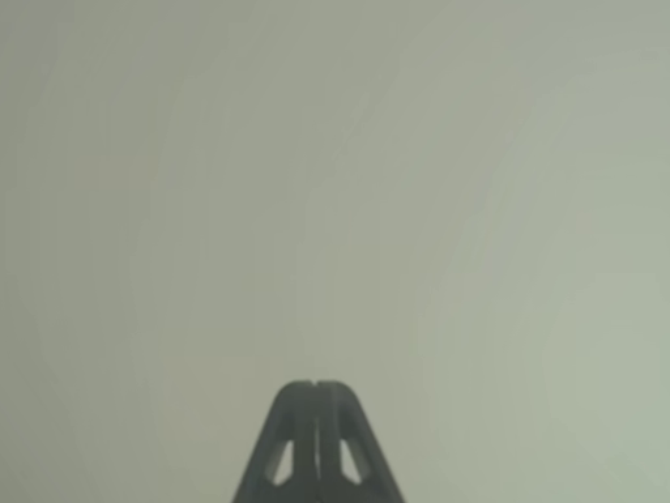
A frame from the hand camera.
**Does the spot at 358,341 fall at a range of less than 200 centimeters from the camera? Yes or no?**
Yes.

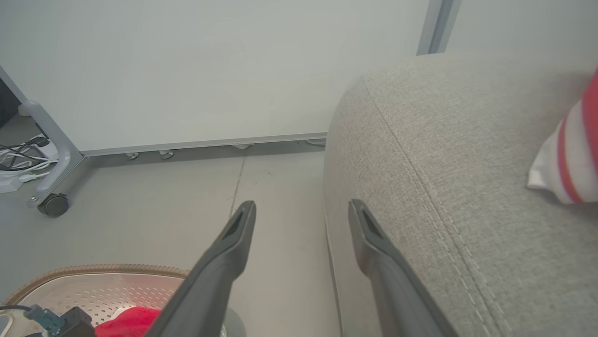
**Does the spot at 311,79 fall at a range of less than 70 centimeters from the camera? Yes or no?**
Yes.

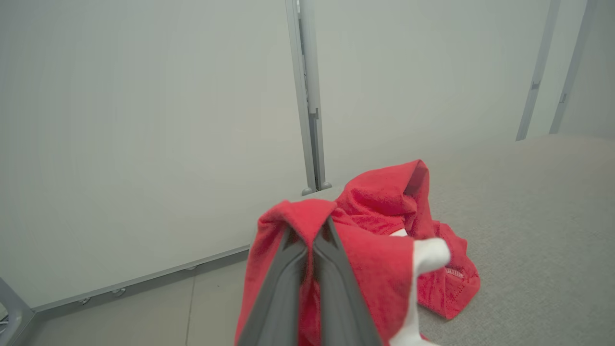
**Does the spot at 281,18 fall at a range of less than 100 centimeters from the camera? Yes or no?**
Yes.

